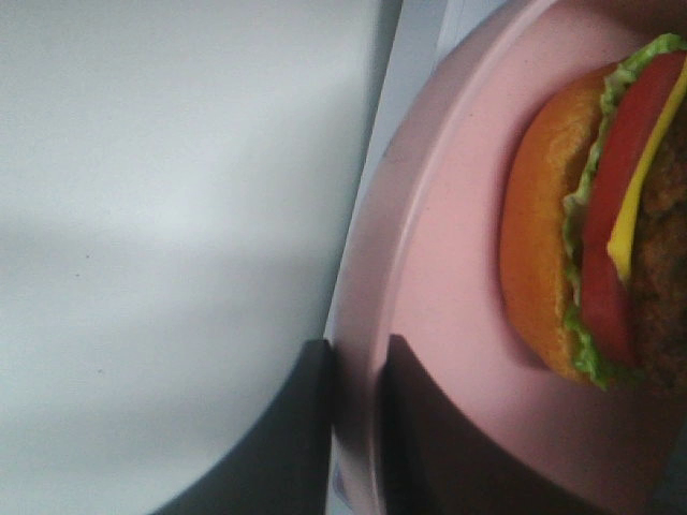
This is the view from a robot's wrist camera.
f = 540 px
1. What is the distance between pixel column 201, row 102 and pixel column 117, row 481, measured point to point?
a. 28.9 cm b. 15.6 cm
b
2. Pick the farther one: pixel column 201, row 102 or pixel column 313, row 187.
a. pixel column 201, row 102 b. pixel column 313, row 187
b
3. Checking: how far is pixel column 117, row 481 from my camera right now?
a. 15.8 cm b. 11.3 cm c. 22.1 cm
c
